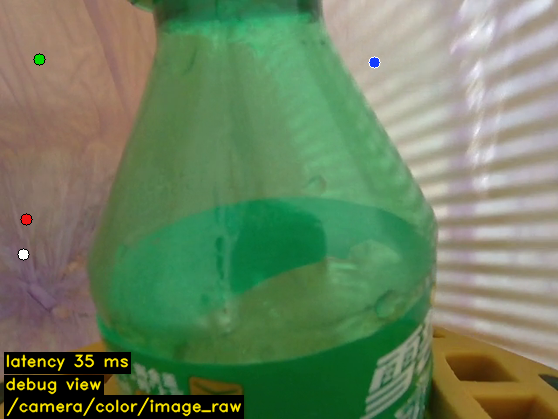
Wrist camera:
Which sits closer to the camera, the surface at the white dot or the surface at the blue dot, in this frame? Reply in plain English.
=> The surface at the white dot is nearer.
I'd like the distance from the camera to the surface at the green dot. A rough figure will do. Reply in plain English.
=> 27 centimeters from the camera.
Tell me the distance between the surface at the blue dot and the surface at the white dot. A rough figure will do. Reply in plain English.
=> Approximately 39 centimeters.
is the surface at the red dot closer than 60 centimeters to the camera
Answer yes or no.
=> Yes
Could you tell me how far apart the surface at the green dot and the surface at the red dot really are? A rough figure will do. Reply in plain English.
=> Straight line: 13 centimeters.
